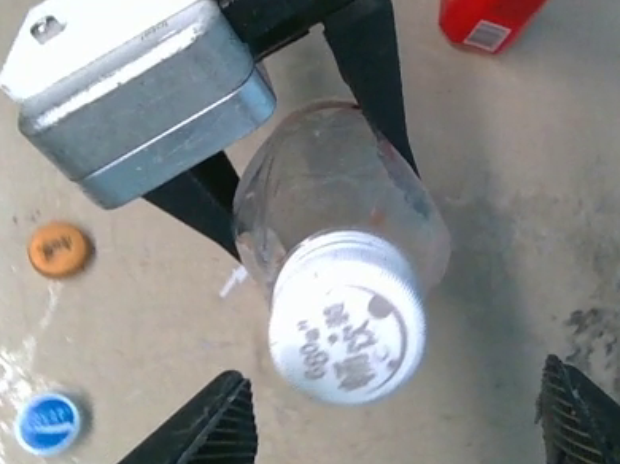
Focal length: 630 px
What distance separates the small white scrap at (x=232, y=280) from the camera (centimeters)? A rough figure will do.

Roughly 38 centimeters

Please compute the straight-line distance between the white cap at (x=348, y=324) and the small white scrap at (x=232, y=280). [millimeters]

Roughly 274 millimeters

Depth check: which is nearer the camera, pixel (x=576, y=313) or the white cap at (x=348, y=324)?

The white cap at (x=348, y=324)

